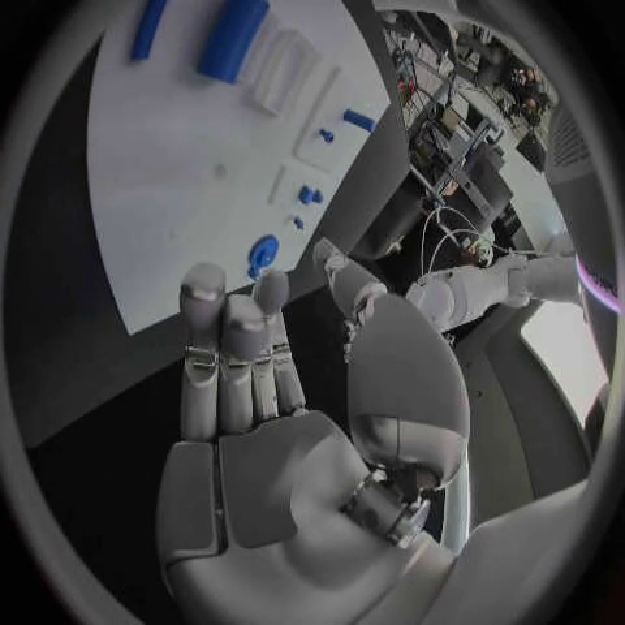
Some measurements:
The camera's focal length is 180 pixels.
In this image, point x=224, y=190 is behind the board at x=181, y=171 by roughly 5.2 cm.
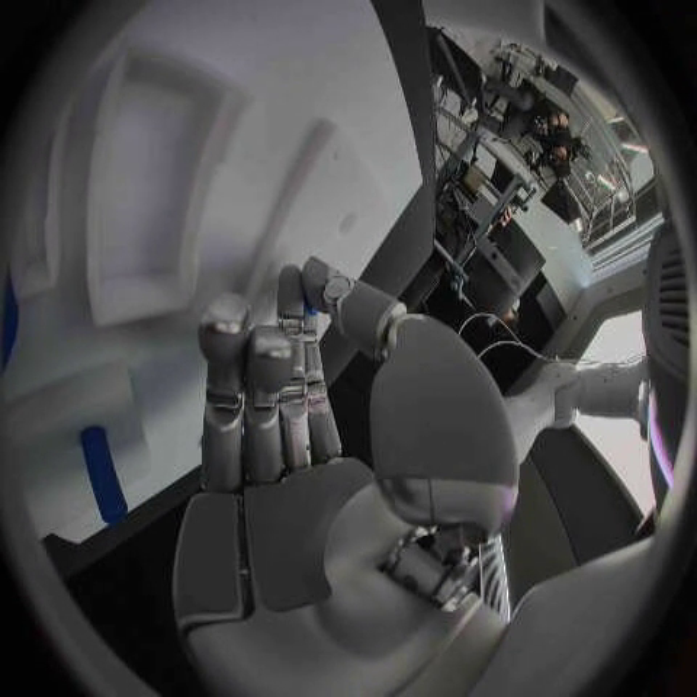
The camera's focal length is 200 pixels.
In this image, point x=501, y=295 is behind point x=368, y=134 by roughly 84.5 cm.
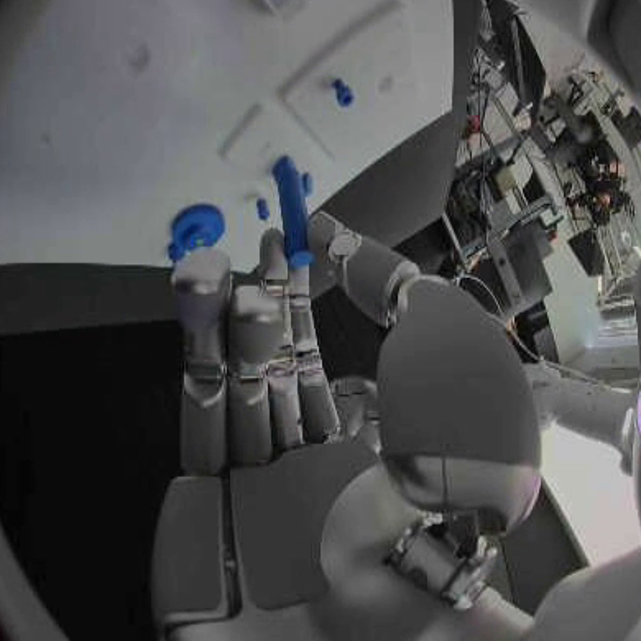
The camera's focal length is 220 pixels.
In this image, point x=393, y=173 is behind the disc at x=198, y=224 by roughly 9.6 cm.
